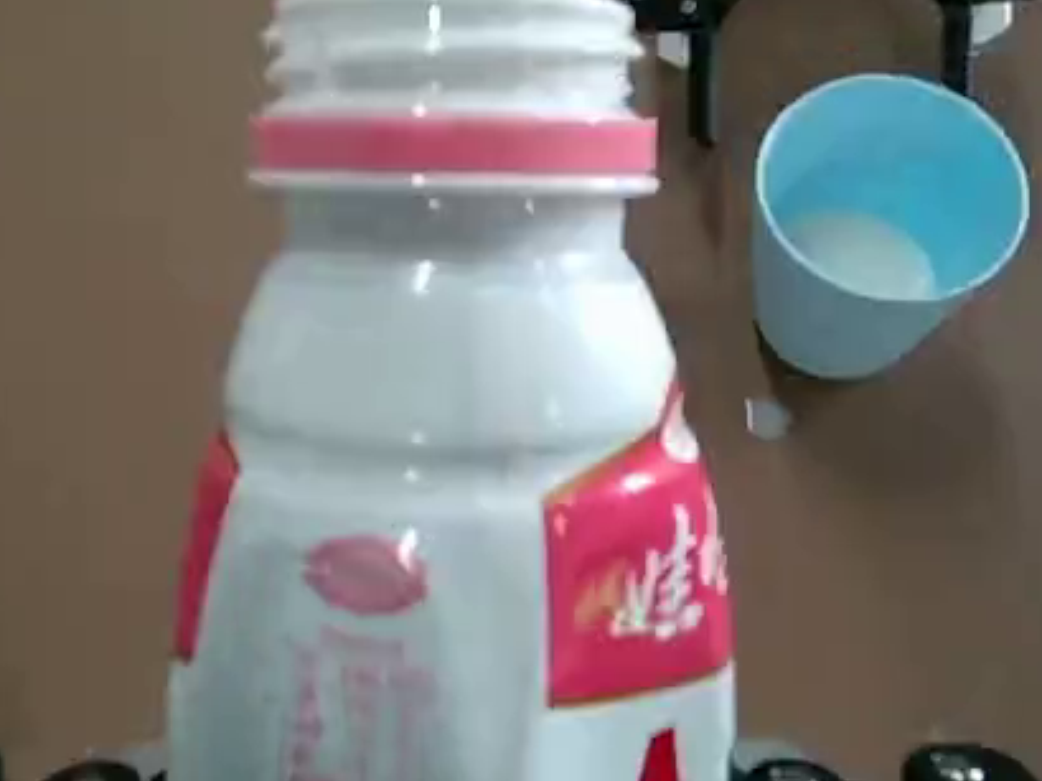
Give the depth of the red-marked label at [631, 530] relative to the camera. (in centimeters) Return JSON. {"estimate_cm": 8.6}
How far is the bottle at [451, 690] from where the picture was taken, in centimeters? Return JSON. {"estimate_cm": 8.2}
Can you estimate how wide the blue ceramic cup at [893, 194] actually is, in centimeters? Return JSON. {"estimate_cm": 9.1}
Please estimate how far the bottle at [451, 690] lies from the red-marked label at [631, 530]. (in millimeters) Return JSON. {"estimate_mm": 20}
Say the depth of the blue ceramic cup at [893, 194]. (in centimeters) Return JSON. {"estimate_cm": 33.3}
